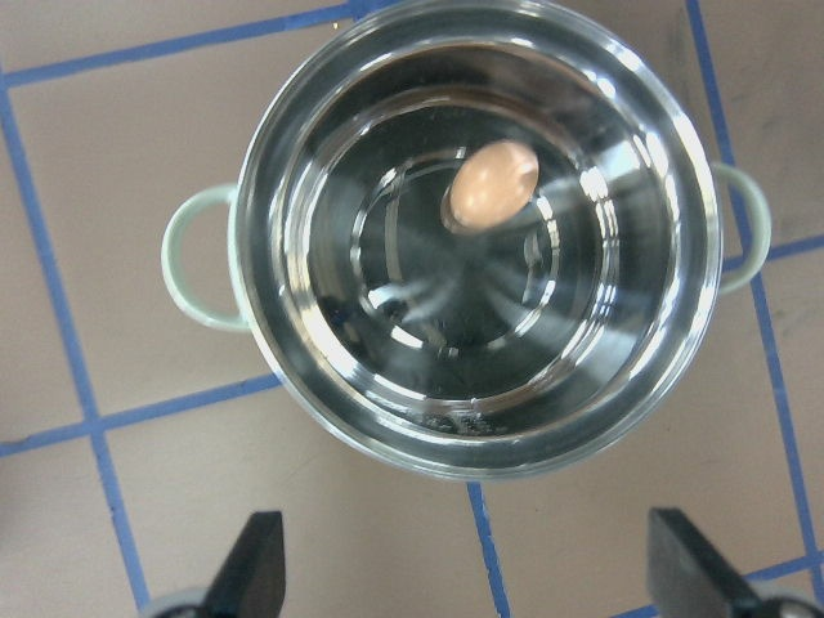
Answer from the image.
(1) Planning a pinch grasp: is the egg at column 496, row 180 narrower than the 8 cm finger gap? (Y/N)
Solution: Y
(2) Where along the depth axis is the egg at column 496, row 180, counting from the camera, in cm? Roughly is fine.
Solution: 32 cm
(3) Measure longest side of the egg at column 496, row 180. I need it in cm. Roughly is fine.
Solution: 6 cm
